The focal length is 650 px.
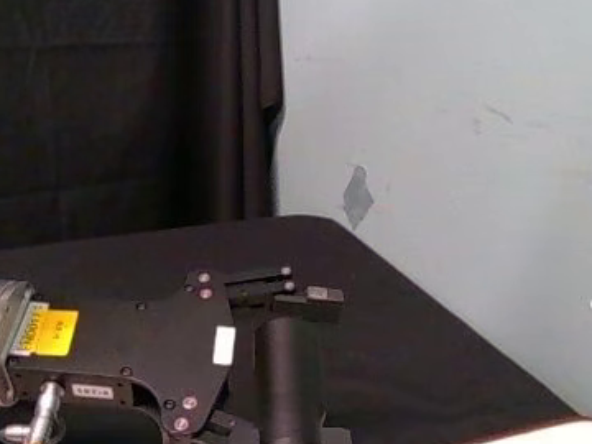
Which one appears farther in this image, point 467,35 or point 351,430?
point 467,35

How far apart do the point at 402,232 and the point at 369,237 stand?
74 millimetres

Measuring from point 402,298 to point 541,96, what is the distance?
9.10 inches

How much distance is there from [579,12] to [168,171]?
2.239 feet

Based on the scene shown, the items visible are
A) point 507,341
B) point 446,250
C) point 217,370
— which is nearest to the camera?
point 217,370

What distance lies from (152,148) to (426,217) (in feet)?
1.625

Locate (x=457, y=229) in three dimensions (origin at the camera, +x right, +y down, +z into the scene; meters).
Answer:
(0.146, 0.007, 0.595)

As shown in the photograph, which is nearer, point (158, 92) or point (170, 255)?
point (170, 255)

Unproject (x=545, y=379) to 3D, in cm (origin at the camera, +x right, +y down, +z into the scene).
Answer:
(19.3, 12.2, 50.8)

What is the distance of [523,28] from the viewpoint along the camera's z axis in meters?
0.493

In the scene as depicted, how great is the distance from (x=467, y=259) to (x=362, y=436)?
218mm

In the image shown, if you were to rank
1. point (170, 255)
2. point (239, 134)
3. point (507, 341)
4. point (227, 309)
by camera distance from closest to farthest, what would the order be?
point (227, 309), point (507, 341), point (170, 255), point (239, 134)

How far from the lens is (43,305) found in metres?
0.295

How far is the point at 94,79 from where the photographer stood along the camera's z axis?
908mm

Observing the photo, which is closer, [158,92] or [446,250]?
[446,250]

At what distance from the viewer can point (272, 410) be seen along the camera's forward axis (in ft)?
0.541

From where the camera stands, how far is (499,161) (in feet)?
1.759

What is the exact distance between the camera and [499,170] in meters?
0.537

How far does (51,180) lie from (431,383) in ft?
2.151

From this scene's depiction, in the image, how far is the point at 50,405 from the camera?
268mm

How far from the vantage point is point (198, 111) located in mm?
975

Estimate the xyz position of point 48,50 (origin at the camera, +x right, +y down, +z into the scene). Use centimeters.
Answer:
(-33.6, -23.4, 86.7)

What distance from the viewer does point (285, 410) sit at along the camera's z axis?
164mm
